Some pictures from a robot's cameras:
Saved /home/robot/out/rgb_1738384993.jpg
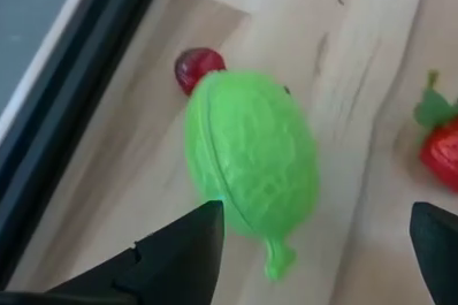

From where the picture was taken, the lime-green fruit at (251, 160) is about 13.7 centimetres away.
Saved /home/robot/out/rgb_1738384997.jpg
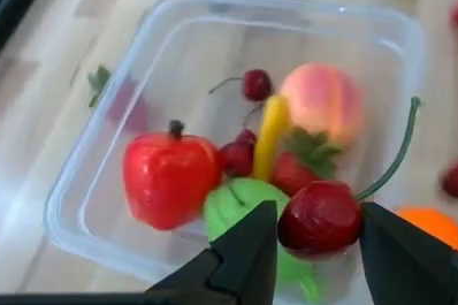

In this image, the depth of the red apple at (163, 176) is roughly 20.4 centimetres.
